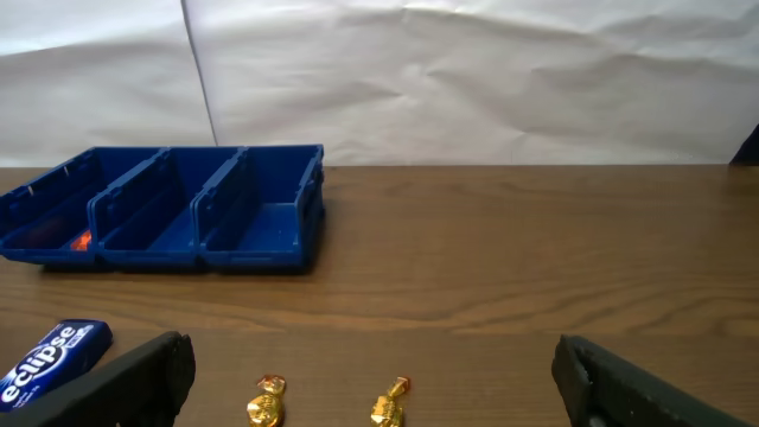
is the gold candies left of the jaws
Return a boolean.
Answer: True
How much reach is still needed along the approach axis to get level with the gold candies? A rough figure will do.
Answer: Still 0.10 metres.
